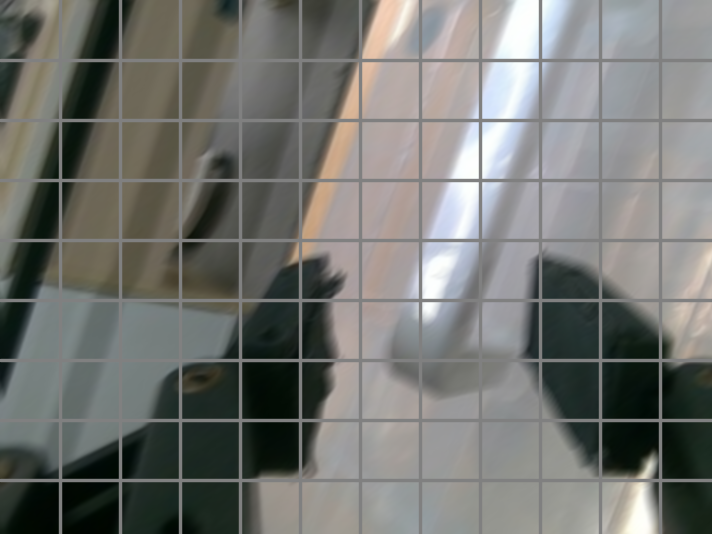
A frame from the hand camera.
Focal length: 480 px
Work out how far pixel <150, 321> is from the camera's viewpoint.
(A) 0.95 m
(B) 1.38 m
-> B
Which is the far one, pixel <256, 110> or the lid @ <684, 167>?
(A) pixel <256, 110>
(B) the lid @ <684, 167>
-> A
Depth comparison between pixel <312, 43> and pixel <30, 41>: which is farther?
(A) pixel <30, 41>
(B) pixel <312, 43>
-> B
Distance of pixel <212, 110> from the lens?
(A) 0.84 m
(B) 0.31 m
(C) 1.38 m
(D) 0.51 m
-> C
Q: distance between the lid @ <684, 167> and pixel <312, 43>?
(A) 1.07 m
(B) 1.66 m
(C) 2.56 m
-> B
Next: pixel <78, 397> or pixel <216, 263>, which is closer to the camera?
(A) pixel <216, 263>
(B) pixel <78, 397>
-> B
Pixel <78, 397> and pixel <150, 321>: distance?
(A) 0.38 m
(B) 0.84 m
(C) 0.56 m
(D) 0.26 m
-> D
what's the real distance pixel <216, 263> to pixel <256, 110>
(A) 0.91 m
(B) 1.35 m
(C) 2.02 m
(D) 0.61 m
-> D
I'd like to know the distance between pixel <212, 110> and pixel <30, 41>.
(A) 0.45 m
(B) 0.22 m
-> A
